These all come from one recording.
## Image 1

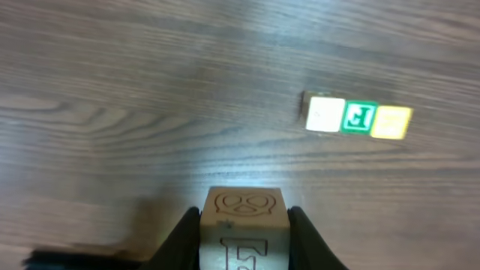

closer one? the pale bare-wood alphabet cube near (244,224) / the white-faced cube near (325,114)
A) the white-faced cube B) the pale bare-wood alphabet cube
B) the pale bare-wood alphabet cube
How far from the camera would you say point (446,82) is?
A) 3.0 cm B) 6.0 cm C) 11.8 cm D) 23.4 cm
D) 23.4 cm
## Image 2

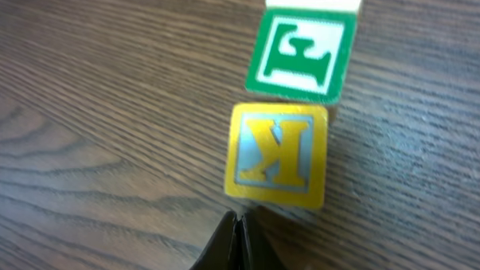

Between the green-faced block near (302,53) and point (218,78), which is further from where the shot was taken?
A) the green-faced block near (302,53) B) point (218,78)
B) point (218,78)
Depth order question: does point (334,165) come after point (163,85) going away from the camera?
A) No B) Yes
A) No
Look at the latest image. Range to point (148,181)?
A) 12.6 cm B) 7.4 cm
A) 12.6 cm
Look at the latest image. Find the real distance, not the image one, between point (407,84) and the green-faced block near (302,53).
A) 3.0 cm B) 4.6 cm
B) 4.6 cm
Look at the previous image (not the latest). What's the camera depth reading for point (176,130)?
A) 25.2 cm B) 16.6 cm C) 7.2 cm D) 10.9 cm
A) 25.2 cm
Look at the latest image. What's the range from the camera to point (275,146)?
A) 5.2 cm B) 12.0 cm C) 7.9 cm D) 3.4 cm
C) 7.9 cm
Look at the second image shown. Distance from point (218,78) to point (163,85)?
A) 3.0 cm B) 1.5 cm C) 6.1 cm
A) 3.0 cm
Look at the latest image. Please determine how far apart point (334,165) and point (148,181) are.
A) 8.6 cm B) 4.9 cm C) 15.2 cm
A) 8.6 cm
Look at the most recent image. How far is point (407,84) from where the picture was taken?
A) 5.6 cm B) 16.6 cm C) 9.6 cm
C) 9.6 cm
